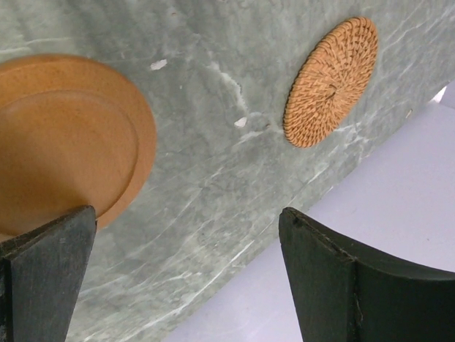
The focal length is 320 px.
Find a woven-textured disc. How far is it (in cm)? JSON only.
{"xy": [335, 72], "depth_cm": 22.0}
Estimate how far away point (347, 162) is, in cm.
35.9
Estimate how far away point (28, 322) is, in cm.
9.3
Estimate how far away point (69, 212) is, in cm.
14.1
